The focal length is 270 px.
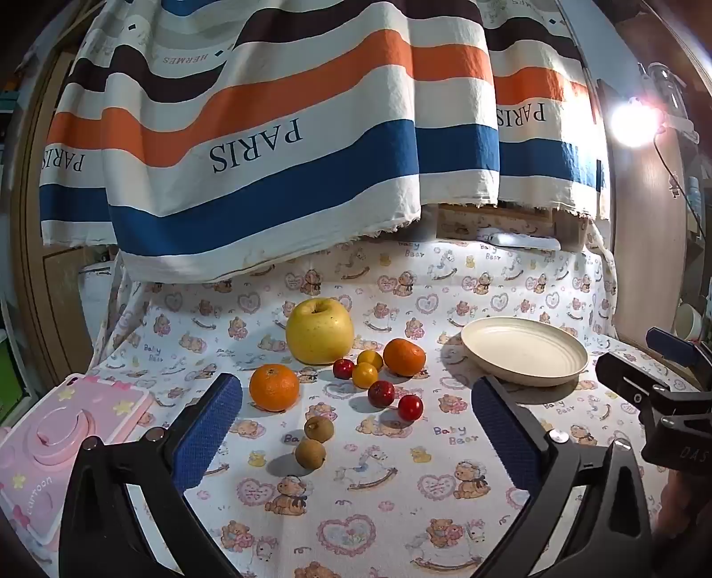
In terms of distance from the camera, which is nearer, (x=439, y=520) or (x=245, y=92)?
(x=439, y=520)

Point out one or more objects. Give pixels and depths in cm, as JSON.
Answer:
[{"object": "bear-print desk cloth", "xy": [401, 503], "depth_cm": 14.5}, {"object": "big yellow apple", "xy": [319, 331], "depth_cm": 30.2}, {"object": "round orange mandarin", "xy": [274, 387], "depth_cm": 23.2}]

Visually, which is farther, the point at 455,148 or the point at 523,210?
the point at 523,210

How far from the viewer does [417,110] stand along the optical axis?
0.294 metres

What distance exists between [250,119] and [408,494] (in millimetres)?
418

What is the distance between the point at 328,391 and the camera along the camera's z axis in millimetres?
282

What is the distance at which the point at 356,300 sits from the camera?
0.389m

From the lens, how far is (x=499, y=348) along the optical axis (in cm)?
34.8

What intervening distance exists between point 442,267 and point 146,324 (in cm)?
47.2

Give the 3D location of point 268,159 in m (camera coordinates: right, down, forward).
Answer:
(-0.105, -0.168, 0.291)

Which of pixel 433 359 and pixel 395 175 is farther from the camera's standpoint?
pixel 433 359

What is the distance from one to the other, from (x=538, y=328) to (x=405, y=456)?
1.092 feet

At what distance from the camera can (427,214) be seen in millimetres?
381

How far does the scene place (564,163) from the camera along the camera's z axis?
29.5 centimetres

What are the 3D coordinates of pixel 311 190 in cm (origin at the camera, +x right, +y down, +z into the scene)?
(-5.0, -12.3, 29.7)

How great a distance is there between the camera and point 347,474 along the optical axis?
0.569 feet

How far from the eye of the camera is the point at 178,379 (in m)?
0.293

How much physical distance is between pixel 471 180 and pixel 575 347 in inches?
11.21
